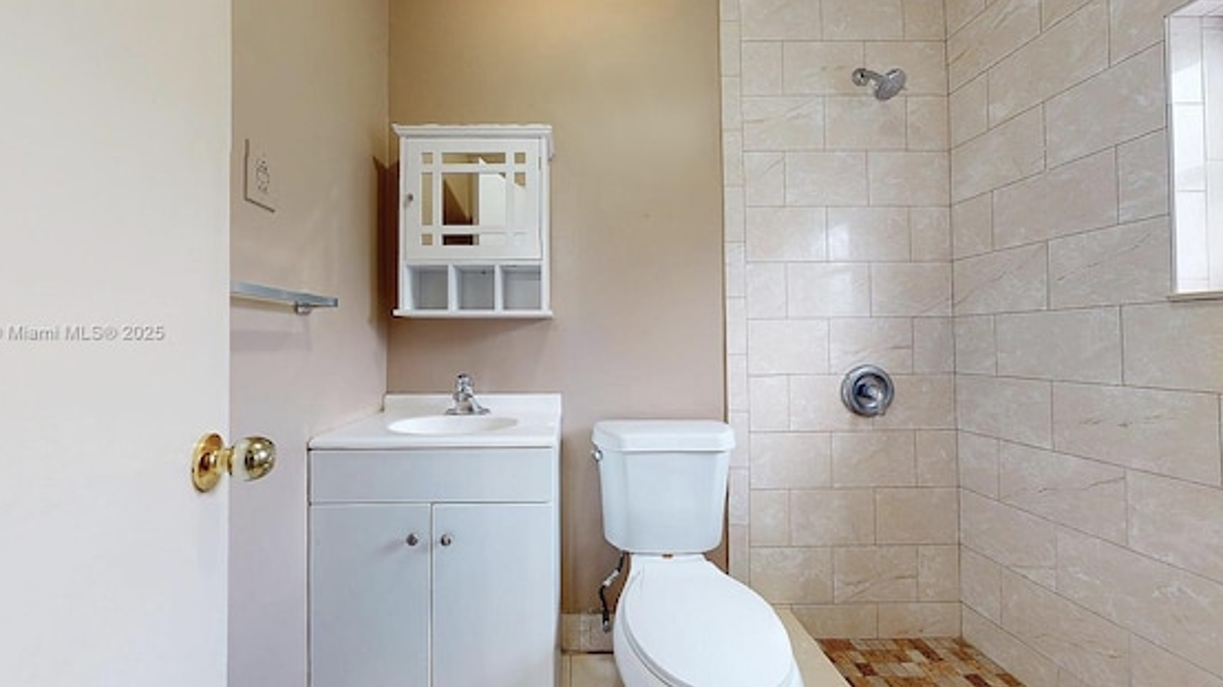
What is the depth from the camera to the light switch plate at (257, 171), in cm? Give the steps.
Edges: (251, 140), (260, 208)
Actual size across the line of sight ~ 13.5 cm
Apparent size = sqrt((260 - 251)**2 + (208 - 140)**2) = 69 px
Focal length ~ 560 px
Distance = focal length * actual size / apparent size = 560 * 13.5 / 69 = 109.6 cm
